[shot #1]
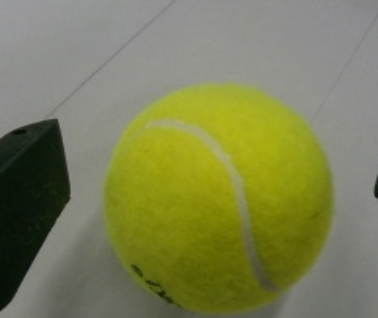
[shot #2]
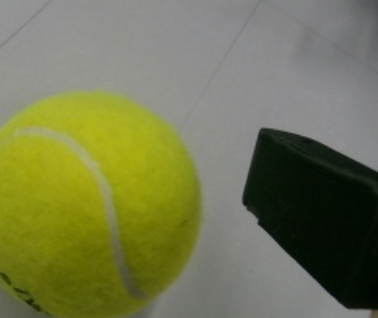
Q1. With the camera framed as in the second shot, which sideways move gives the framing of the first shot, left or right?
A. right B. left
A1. B

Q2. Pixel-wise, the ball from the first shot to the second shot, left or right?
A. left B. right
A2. A

